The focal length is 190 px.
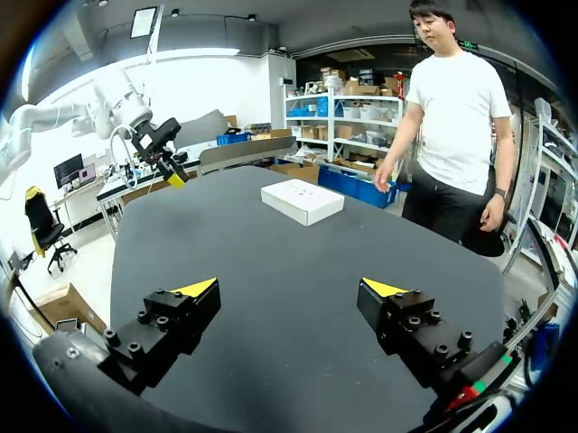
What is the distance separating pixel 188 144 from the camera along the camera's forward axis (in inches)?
100.70

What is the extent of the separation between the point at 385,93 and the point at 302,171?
1.581 m

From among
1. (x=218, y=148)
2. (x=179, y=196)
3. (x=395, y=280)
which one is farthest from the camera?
(x=218, y=148)

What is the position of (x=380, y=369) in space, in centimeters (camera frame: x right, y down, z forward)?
(10.6, 18.1, 15.2)

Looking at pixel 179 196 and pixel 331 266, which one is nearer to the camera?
pixel 331 266

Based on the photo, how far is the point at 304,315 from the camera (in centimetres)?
23.7

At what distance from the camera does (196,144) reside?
2.460 metres

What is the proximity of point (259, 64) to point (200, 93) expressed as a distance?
4.730 feet

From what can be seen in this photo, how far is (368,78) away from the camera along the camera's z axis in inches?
76.28

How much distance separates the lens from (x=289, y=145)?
8.372 ft

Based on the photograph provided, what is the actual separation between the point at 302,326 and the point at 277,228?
250mm

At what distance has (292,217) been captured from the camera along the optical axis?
18.88 inches

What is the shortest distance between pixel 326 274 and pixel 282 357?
6.29 inches

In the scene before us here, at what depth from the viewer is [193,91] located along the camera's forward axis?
2.501 m

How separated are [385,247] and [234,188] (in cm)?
55.2

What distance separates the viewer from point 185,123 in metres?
2.506

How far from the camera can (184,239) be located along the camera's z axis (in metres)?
0.397

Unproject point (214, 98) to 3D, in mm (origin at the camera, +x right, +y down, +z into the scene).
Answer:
(-1409, -2177, 2803)

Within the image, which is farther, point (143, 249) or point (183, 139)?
point (183, 139)

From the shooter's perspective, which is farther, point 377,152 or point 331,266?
point 377,152

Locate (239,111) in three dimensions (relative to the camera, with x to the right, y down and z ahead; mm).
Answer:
(-1005, -2070, 3222)

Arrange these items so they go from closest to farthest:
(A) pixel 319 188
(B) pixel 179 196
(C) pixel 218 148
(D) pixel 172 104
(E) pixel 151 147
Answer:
(E) pixel 151 147 < (A) pixel 319 188 < (B) pixel 179 196 < (C) pixel 218 148 < (D) pixel 172 104

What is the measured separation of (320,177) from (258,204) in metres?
2.397
